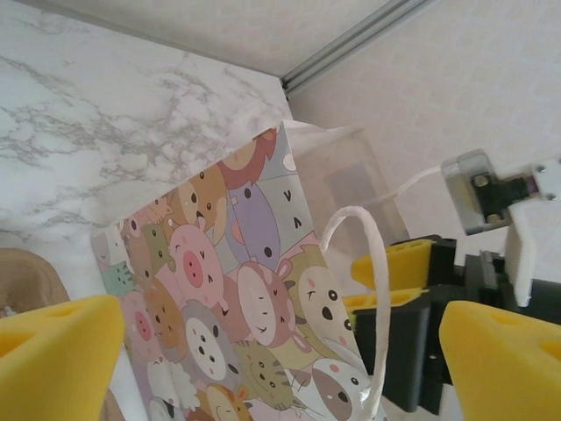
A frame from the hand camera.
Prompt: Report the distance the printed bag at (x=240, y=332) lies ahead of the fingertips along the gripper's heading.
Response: ~9 cm

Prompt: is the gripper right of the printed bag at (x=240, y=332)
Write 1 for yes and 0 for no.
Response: 1

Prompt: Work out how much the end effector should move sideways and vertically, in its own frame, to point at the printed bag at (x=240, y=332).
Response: left 3 cm; down 11 cm

